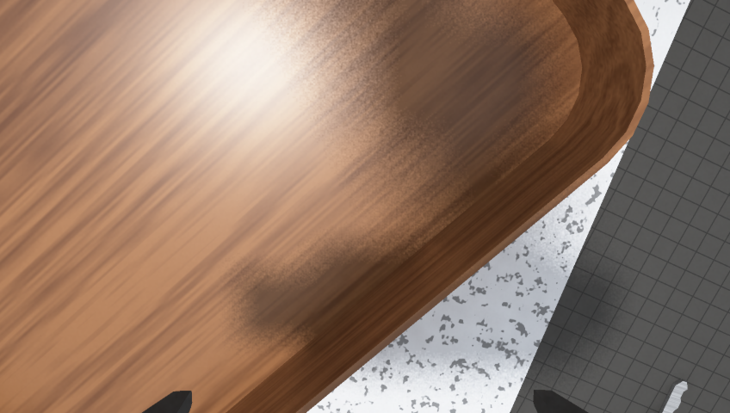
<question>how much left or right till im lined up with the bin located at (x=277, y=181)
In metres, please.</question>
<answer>0.031 metres left</answer>
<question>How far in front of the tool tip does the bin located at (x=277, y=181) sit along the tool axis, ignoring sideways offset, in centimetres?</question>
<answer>around 9.5 centimetres</answer>
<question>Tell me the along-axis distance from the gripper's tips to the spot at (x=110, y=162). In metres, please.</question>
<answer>around 0.095 metres</answer>
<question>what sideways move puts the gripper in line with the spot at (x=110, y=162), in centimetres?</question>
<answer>9.6 centimetres left</answer>
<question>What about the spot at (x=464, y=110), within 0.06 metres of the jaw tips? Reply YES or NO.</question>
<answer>NO</answer>
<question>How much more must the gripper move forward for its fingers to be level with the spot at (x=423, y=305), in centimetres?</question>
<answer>around 4.2 centimetres</answer>
